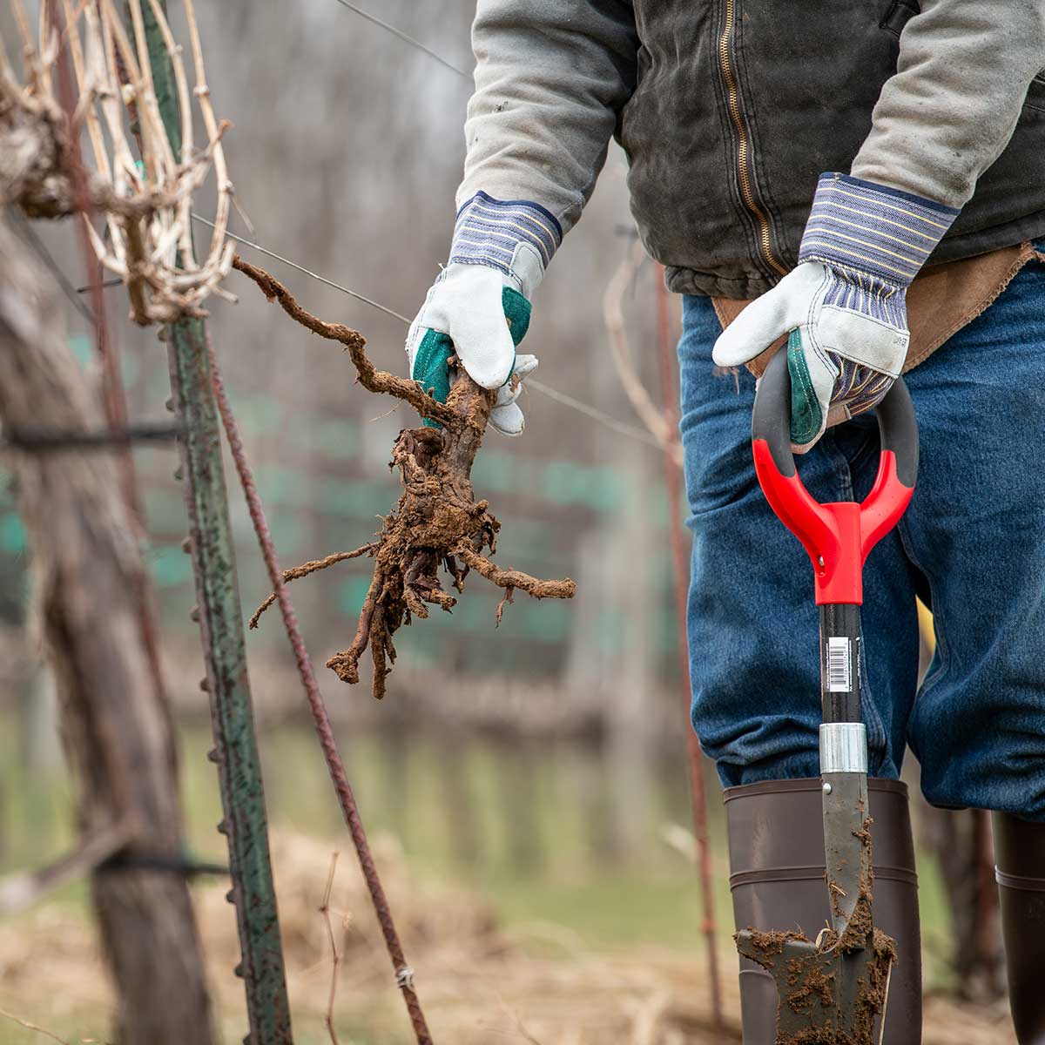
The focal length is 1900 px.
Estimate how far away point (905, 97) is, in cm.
150.5
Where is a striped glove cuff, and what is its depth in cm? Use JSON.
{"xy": [872, 231], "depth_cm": 151.3}
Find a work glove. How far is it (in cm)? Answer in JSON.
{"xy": [841, 301], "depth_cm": 150.7}
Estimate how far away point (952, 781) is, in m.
1.645
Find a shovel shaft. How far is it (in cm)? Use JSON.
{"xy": [840, 662], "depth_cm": 151.0}
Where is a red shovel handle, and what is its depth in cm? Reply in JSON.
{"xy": [835, 521], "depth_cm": 151.3}
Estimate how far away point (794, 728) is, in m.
1.614
